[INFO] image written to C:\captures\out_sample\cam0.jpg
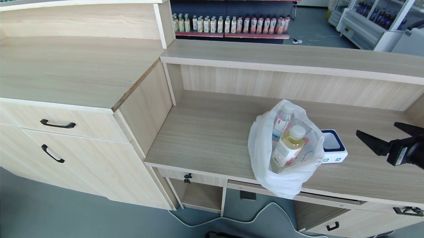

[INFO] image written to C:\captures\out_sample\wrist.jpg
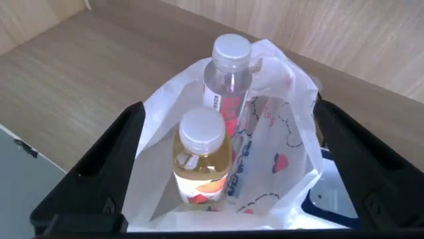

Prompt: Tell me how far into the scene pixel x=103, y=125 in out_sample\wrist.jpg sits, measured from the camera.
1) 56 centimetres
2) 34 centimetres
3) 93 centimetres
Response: 2

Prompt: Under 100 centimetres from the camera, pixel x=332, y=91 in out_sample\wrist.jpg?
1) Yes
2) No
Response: 1

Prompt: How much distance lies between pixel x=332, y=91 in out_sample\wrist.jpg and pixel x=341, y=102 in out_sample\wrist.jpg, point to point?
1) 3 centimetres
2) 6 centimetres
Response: 1

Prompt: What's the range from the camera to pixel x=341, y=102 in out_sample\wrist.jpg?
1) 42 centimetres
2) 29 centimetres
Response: 1

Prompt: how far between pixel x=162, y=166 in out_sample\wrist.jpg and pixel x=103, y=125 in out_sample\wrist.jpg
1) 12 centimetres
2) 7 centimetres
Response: 1

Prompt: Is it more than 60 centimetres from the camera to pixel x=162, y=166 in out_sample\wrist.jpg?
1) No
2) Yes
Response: 1

